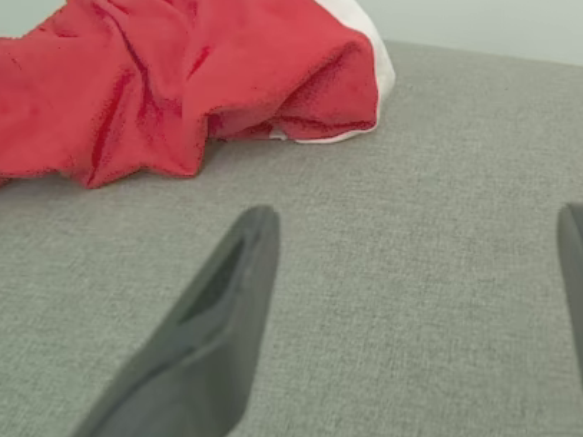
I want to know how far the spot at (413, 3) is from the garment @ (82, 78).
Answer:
approx. 0.403 metres
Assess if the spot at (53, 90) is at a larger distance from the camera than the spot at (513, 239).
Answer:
yes
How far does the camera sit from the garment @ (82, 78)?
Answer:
approx. 0.329 metres
